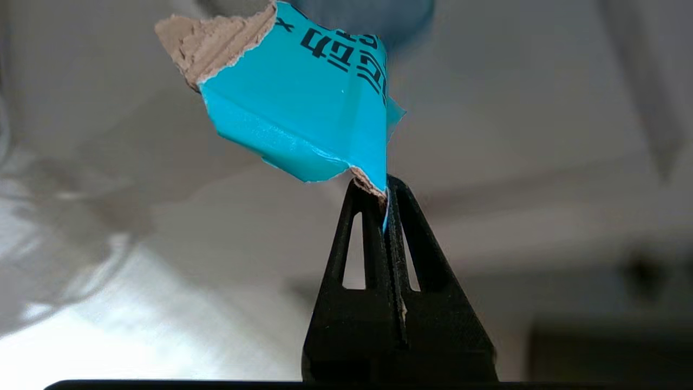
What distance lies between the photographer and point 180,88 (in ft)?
0.758
